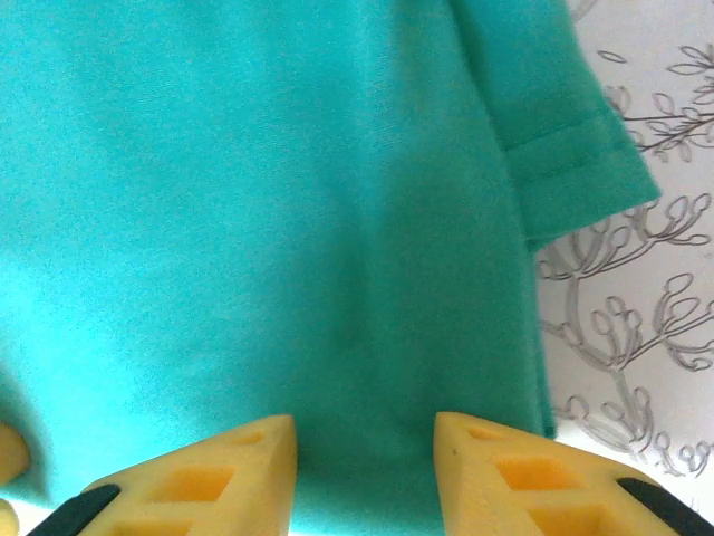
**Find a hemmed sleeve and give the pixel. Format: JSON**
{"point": [569, 156]}

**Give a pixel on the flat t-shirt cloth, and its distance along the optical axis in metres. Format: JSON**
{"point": [257, 201], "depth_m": 0.105}

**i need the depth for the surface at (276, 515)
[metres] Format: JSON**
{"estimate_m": 0.074}

